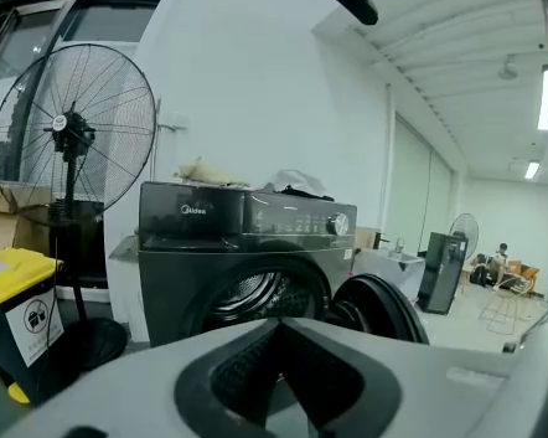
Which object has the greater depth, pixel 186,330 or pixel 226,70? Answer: Pixel 226,70 is further away.
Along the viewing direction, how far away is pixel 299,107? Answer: It's about 1.25 metres away.
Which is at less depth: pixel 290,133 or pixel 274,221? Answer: Pixel 274,221 is nearer the lens.
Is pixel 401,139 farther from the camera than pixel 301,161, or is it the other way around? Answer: pixel 401,139
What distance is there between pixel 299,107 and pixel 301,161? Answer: Around 0.41 metres, point to point.
